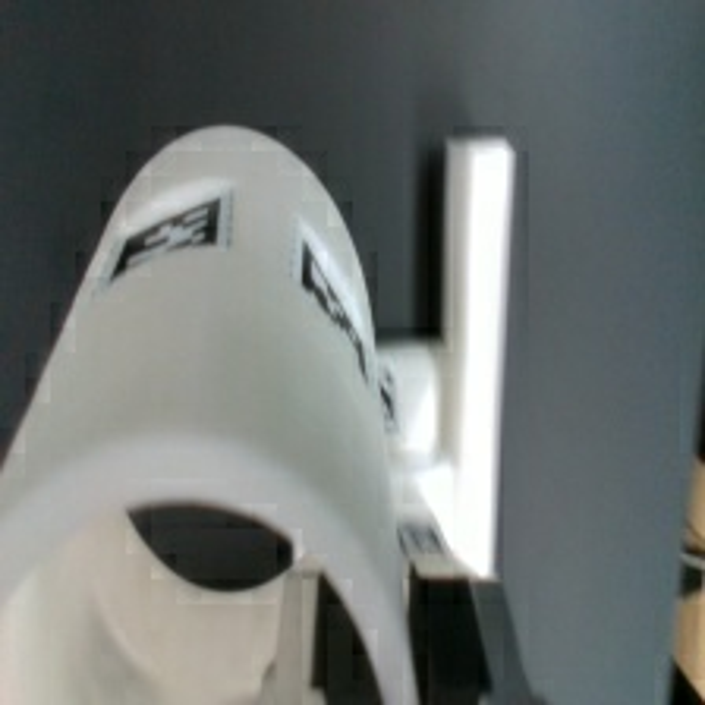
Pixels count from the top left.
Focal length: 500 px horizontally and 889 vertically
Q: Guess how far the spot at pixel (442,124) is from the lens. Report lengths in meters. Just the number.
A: 0.269
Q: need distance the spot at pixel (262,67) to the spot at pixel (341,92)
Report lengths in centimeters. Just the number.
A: 4.0
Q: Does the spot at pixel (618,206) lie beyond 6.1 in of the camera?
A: yep
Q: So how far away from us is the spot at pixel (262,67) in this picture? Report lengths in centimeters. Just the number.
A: 24.7
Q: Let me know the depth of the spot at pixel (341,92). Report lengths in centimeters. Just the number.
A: 25.6
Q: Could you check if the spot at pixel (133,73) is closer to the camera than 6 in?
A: nope
